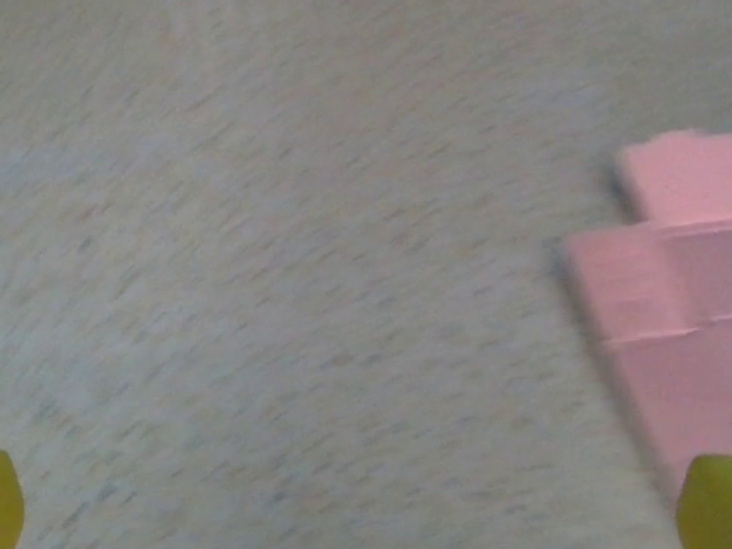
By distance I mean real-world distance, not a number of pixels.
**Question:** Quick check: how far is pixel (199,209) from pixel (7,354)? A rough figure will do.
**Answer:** It comes to 4 in.

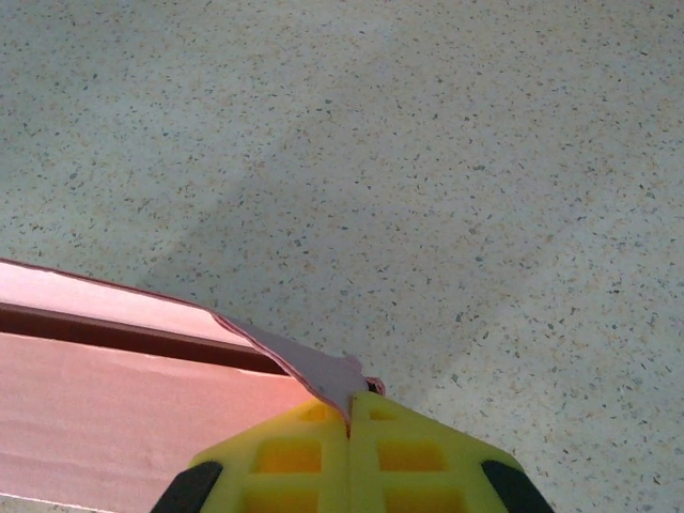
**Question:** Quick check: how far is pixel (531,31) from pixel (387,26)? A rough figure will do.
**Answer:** It comes to 4 in.

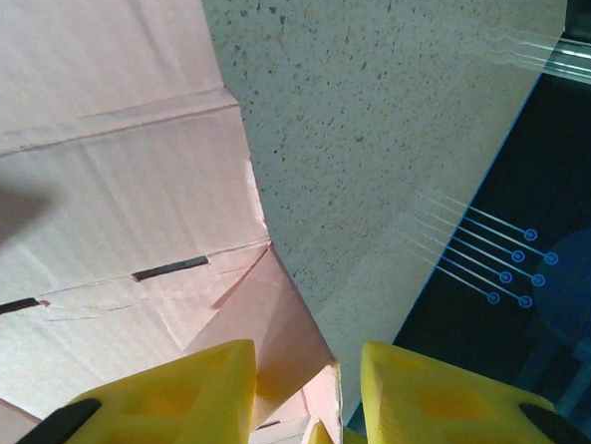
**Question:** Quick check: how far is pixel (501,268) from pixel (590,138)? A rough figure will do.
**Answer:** It comes to 9 in.

